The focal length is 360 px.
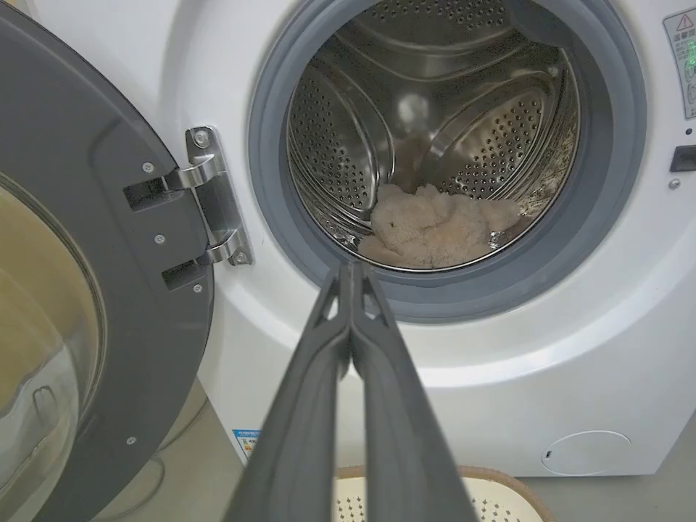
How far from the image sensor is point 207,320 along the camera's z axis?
342mm

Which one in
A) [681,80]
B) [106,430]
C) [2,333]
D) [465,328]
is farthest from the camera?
[465,328]

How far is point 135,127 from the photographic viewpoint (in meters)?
0.258

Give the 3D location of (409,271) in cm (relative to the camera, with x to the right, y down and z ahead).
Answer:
(7.8, 1.4, 46.3)

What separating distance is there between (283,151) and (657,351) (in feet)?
1.439

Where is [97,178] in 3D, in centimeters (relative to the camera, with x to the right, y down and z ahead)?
(-18.1, -5.9, 25.3)

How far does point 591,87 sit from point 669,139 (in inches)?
3.04

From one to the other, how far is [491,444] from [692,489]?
31.7 centimetres

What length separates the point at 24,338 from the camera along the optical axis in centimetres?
19.7

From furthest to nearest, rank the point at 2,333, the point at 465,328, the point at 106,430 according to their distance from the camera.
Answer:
the point at 465,328, the point at 106,430, the point at 2,333

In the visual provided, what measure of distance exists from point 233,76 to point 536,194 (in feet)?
1.077

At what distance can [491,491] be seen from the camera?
0.403m

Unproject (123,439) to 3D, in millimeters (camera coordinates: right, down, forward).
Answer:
(-209, 166, 328)

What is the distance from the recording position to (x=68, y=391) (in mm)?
219

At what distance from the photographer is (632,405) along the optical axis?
1.322ft

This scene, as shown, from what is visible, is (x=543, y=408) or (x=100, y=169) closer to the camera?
(x=100, y=169)

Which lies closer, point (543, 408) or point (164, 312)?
point (164, 312)

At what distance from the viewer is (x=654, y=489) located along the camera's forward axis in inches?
18.99

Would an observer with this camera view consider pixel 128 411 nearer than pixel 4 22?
No

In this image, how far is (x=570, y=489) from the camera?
0.502 metres

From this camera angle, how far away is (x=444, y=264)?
457 millimetres

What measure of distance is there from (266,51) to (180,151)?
11.8 cm

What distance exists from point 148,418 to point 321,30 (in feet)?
1.229
